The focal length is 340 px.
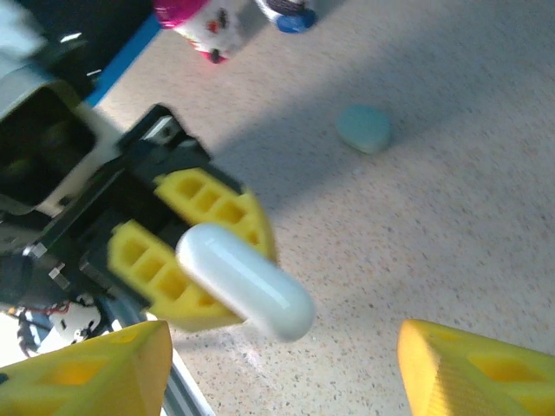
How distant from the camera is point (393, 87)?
375 mm

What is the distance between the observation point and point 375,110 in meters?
0.345

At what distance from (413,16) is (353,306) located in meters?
0.338

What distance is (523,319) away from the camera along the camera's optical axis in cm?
26.5

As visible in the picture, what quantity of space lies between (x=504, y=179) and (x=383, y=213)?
0.356 ft

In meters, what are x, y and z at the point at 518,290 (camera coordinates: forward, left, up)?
(0.273, -0.194, -0.064)

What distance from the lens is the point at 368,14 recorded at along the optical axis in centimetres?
42.0

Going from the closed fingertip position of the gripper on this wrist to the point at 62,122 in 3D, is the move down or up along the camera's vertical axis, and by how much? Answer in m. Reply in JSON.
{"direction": "up", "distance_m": 0.066}

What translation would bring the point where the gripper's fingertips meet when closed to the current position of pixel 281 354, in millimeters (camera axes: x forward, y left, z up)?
(238, -1, -106)

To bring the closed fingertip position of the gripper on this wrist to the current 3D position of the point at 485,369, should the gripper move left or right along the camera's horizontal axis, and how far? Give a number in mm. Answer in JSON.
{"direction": "right", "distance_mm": 42}

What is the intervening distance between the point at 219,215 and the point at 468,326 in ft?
0.796

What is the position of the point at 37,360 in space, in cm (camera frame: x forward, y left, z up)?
(6.9, 4.9, -3.0)

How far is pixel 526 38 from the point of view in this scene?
1.091ft

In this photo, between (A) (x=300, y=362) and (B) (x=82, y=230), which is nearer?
(B) (x=82, y=230)

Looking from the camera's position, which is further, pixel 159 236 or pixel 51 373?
pixel 159 236

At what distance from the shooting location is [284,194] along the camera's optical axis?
0.386m

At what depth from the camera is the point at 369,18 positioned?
0.416 m

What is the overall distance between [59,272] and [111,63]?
24.08 inches

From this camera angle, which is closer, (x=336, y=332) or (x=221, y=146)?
(x=336, y=332)

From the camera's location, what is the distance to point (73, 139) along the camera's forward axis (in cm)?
12.4

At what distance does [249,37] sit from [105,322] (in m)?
0.438

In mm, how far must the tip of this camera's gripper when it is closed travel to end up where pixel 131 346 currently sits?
39

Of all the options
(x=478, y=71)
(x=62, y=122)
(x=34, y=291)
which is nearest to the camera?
(x=62, y=122)

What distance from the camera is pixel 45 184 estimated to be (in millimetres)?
127

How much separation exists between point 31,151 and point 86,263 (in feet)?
0.159

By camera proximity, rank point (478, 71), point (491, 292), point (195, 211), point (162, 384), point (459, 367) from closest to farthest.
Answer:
point (459, 367), point (162, 384), point (195, 211), point (491, 292), point (478, 71)

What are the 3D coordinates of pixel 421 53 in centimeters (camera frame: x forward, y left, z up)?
(37.4, -15.8, 17.6)
